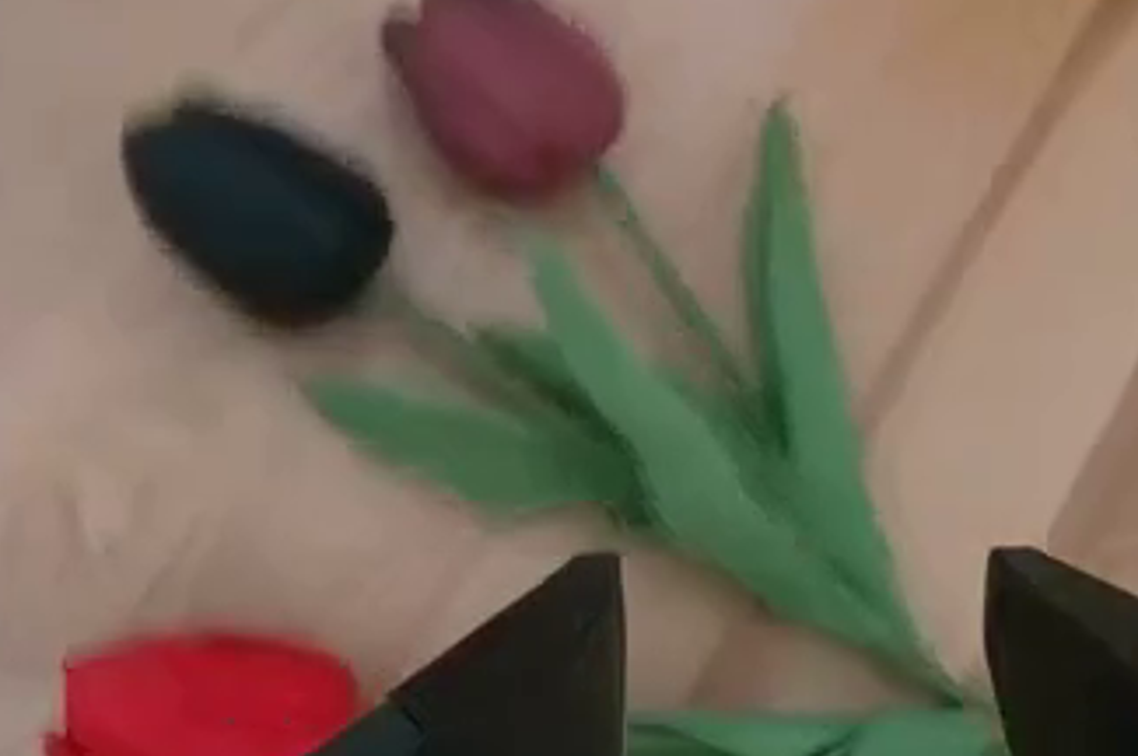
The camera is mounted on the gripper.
Could you tell me how far apart the red tulip seen at column 204, row 712 and the near-black tulip seen at column 267, row 208 really are? Use mm. Digits only.
Answer:
84
Could you tell me how far apart the maroon tulip seen at column 509, row 75 and the green stem seen at column 618, row 197 really are? Use mm. Digits only.
Answer:
36
How wide is the near-black tulip seen at column 267, row 208 where the fingers would close on it? Use mm. Digits only.
Answer:
30
Seen from the camera, which is farther off, the near-black tulip seen at column 267, row 208 or the green stem seen at column 618, row 197?
Answer:
green stem
Which lies at the greater depth: the red tulip seen at column 204, row 712 or the maroon tulip seen at column 509, row 75?
Answer:
maroon tulip
Planning a pinch grasp: is the maroon tulip seen at column 509, row 75 narrower than the 76 mm finger gap? Answer yes or no.
Answer:
Yes.
